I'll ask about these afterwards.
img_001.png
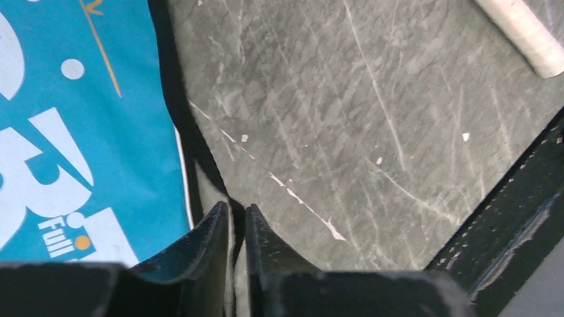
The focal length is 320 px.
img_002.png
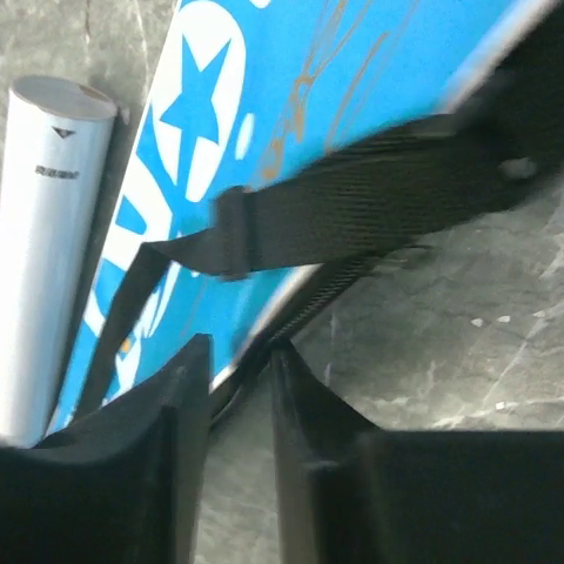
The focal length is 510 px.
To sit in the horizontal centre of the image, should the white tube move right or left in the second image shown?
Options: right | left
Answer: right
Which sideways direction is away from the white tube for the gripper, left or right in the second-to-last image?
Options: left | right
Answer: left
